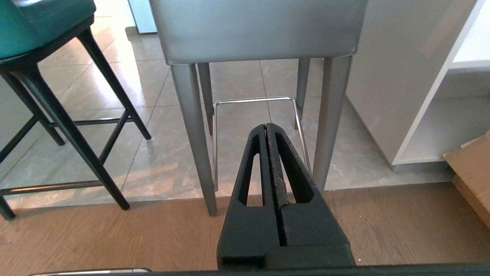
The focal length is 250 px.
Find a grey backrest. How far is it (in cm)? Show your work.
Position in the image: (213, 31)
Endpoints: (158, 32), (360, 32)
Apparent size = 360 - 158 = 202 px
Real size ~ 37.5 cm
Depth = focal length * real size / apparent size = 250 * 37.5 / 202 = 46.4 cm
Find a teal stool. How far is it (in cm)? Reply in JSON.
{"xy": [41, 23], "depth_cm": 54.0}
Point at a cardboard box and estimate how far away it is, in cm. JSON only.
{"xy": [468, 160], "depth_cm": 72.8}
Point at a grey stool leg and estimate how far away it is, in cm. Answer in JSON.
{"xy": [184, 74], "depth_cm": 51.1}
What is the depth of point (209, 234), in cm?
78.1
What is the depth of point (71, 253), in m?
0.753
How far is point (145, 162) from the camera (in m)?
1.023
